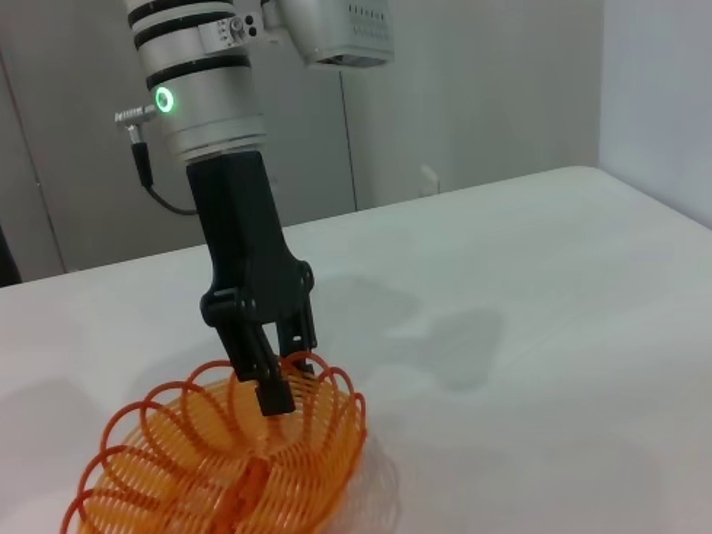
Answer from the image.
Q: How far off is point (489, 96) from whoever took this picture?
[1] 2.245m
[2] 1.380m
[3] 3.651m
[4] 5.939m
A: 2
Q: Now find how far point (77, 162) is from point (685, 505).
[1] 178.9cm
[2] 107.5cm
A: 1
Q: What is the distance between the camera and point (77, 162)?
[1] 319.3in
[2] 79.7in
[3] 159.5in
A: 2
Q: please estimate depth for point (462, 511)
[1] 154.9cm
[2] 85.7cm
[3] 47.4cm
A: 3
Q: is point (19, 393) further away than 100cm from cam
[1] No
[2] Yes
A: 1
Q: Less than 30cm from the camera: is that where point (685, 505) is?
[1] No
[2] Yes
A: 1
